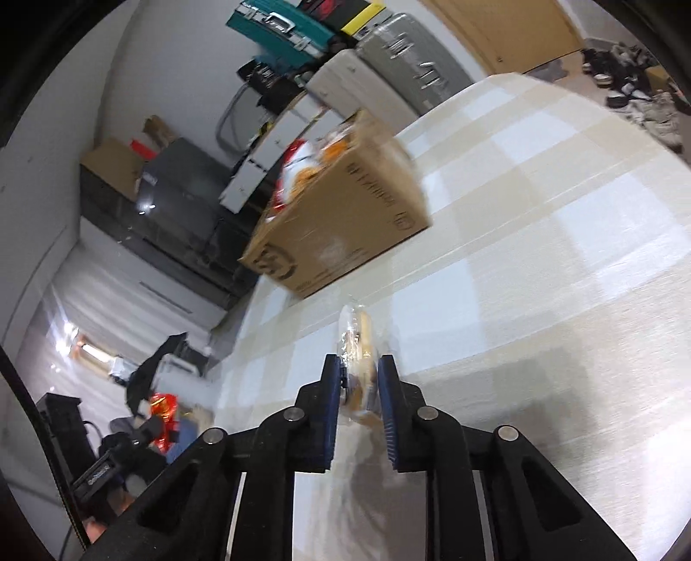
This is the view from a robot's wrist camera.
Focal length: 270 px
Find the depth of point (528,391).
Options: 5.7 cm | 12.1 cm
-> 12.1 cm
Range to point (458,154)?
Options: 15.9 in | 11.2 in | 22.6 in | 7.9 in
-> 11.2 in
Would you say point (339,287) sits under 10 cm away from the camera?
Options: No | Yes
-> No
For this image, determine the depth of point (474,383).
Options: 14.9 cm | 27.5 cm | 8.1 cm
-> 14.9 cm
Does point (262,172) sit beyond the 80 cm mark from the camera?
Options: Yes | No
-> Yes
